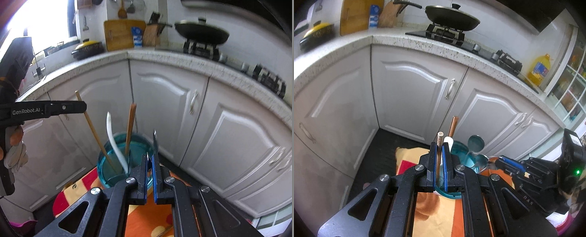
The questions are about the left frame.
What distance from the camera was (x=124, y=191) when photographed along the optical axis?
0.07 metres

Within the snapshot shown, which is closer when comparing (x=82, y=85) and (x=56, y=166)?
(x=82, y=85)

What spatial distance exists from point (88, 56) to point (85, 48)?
7.7 centimetres

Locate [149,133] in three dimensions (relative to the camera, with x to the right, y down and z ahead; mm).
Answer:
(20, 37, 851)

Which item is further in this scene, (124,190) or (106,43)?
(106,43)

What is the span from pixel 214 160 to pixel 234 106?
308 millimetres

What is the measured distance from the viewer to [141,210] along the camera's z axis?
23.2cm

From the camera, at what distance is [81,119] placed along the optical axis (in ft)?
1.79

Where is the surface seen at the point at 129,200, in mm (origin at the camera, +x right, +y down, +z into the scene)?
(-12, 50, 67)

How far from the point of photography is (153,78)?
1.677 feet

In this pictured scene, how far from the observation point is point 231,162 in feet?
1.33

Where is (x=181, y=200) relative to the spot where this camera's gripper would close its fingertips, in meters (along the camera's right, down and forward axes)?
(0.020, 0.007, -0.073)

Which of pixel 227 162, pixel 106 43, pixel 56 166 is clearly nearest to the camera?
pixel 227 162

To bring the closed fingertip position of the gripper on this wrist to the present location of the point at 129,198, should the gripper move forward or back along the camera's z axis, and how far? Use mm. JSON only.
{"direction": "back", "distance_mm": 63}

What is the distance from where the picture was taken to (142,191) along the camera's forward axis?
2.85 inches

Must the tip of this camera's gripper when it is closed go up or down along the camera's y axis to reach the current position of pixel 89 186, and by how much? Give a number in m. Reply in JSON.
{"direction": "down", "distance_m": 0.137}

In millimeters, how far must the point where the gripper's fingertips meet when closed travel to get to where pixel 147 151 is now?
103

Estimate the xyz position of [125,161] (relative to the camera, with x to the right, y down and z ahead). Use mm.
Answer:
(-45, 68, 231)

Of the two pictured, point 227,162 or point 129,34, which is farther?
point 129,34

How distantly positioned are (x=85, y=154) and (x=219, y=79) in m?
0.83

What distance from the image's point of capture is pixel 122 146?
0.24 meters

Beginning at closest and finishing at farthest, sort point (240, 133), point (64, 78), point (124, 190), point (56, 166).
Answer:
point (124, 190) < point (240, 133) < point (64, 78) < point (56, 166)

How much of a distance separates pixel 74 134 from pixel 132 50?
1.854 ft

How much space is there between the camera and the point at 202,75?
33.0 centimetres

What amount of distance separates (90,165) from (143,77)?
0.72 meters

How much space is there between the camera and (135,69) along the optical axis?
0.56 metres

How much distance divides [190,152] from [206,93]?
14.71 inches
